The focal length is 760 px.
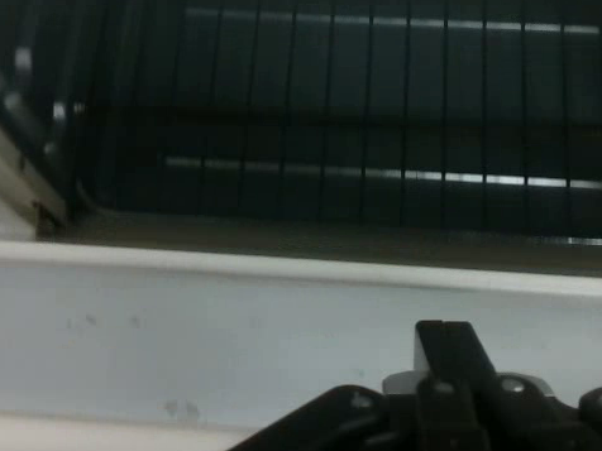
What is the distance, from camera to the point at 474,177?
44.9 centimetres

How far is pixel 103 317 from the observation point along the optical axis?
0.46 metres

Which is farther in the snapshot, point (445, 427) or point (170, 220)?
point (170, 220)

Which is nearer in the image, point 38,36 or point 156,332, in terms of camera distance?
point 38,36

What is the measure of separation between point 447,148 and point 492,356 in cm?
12.6

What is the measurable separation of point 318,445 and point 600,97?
40.2 cm

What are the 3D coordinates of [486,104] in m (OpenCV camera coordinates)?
(0.113, -0.074, 0.466)

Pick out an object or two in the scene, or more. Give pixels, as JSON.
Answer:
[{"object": "pale bar", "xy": [53, 447]}]

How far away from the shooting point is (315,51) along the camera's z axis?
19.05 inches

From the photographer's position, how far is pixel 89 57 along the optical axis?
0.43 m

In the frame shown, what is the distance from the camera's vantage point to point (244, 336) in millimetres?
454

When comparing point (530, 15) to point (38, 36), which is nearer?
point (38, 36)

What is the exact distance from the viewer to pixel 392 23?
1.606ft

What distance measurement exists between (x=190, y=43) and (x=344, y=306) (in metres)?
0.19

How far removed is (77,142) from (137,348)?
0.410 ft

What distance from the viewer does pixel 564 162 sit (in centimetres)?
44.9

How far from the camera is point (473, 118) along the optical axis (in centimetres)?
46.3

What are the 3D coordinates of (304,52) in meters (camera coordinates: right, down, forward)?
(0.002, -0.110, 0.484)
